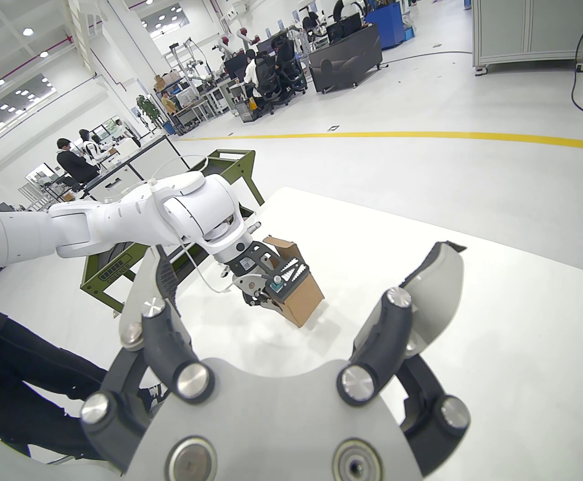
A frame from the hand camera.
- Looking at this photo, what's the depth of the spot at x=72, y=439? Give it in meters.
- Depth: 0.667m.
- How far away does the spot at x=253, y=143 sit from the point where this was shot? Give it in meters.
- 3.404m from the camera.
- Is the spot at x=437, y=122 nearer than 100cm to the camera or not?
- Nope
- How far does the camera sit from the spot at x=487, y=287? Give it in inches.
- It's roughly 15.0in from the lens.
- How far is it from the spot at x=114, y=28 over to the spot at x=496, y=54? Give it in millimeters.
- 7265mm or so.
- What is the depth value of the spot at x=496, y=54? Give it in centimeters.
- 193.3cm.
